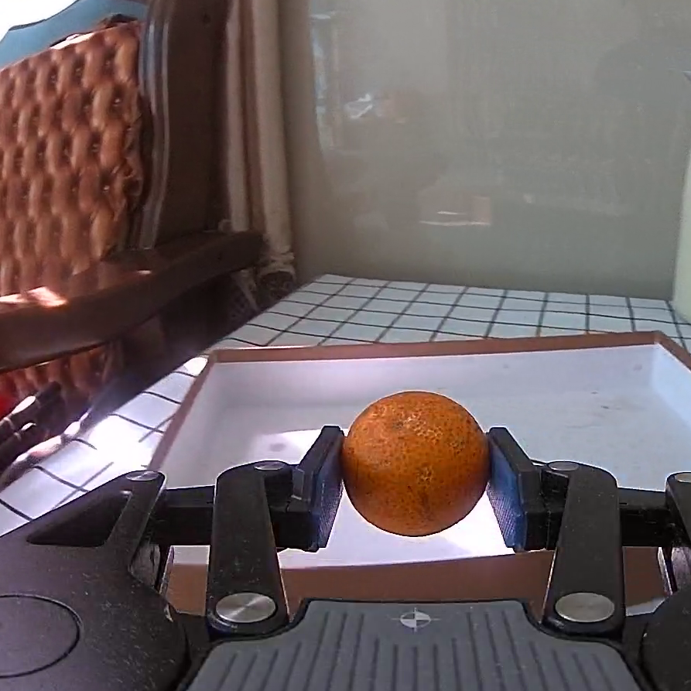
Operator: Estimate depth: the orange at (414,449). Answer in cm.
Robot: 12.3 centimeters
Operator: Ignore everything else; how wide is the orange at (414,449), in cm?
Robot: 3.3 centimeters
